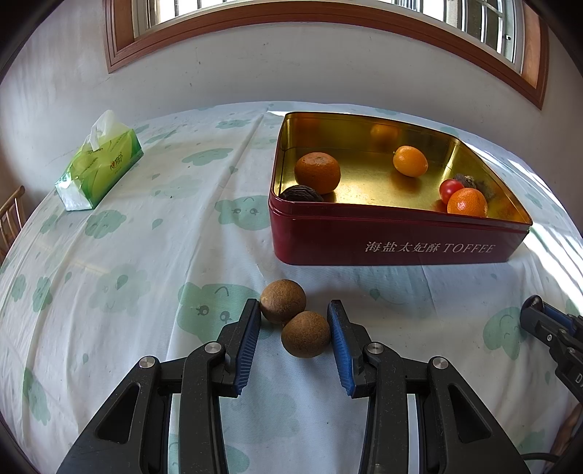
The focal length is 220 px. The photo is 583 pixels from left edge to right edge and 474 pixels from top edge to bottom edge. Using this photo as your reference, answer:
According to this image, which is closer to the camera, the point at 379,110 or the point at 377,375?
the point at 377,375

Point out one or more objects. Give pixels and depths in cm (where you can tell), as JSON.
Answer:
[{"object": "green tissue pack", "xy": [98, 164]}, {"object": "kumquat", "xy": [410, 160], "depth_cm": 20.4}, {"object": "cherry tomato", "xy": [450, 190], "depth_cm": 17.4}, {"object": "red toffee tin", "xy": [364, 237], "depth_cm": 12.7}, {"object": "wooden chair", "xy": [11, 215]}]

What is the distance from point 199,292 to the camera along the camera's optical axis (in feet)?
0.44

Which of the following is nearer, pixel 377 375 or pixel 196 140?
pixel 377 375

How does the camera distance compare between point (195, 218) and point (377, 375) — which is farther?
point (195, 218)

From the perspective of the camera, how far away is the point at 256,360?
109 mm

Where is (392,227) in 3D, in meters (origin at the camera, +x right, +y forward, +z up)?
(0.058, 0.119, 0.011)

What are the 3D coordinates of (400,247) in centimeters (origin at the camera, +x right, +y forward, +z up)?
(6.9, 13.2, -0.1)

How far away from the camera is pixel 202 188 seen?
20.9 cm

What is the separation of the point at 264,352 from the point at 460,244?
14.8cm

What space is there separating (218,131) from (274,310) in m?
0.33

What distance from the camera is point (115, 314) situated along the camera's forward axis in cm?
11.9

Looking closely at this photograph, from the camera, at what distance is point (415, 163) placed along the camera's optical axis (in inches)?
8.02

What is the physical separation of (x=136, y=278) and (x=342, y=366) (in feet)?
0.51

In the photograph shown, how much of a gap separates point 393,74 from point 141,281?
678mm

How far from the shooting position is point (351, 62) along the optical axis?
16.42 inches

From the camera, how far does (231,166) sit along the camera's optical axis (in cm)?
23.6

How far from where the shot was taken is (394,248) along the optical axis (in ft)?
0.44
